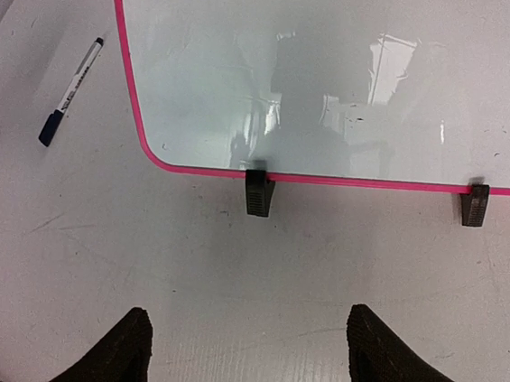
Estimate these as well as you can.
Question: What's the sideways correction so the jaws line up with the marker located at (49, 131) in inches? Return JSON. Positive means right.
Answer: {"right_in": -8.9}

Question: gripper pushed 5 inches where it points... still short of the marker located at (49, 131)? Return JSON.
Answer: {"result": true}

